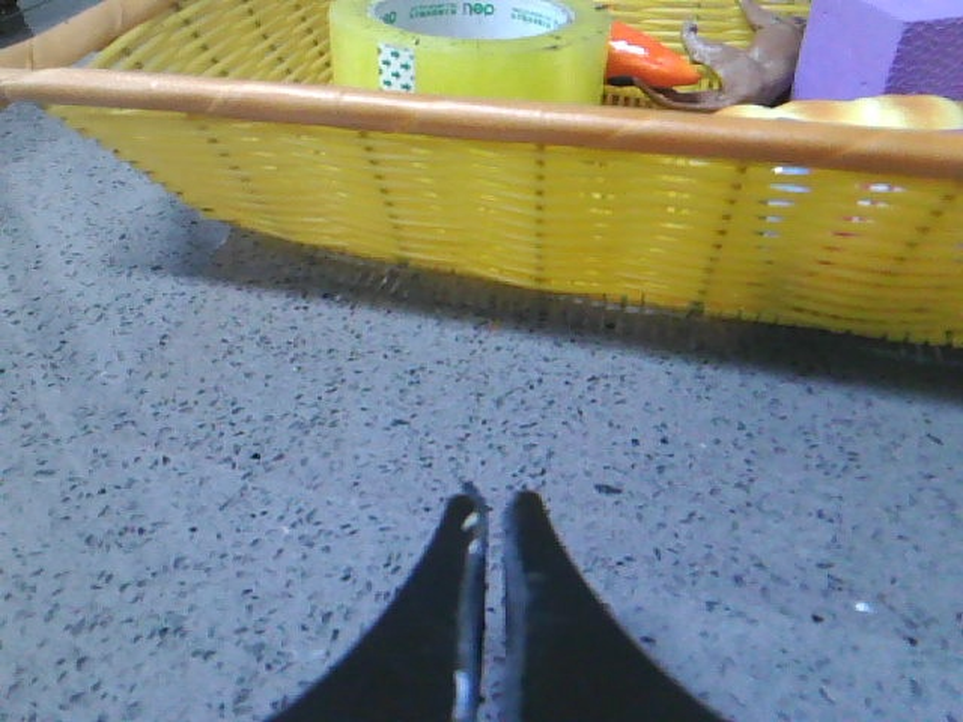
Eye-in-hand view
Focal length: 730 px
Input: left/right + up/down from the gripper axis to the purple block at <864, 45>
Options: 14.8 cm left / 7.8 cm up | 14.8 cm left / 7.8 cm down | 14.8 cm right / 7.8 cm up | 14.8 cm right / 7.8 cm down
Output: 14.8 cm right / 7.8 cm up
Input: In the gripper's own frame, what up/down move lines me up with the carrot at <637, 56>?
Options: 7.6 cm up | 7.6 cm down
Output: 7.6 cm up
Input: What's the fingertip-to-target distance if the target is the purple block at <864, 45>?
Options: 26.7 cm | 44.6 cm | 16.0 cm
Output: 26.7 cm
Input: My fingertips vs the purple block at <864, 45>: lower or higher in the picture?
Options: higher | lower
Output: lower
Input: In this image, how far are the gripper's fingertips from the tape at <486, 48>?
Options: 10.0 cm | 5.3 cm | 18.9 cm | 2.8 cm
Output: 18.9 cm
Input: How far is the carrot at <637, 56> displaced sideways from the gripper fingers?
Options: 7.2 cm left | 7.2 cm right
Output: 7.2 cm right
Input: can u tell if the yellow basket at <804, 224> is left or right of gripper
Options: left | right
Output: right
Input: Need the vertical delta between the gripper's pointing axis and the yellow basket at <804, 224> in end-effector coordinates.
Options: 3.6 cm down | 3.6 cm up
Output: 3.6 cm up
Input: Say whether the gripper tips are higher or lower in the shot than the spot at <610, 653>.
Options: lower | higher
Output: higher
